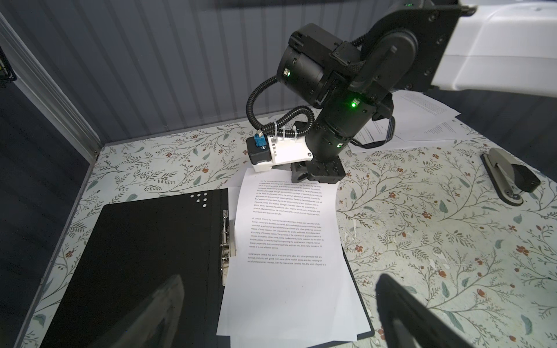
Suppose a robot drags the folder at (144, 256) a little to the right. Relative to the image, is that toward the centre or away from the centre?
toward the centre
If a marble started at the folder at (144, 256) and rolled straight toward the left edge of the photo, would it cross the photo's centre line?
no
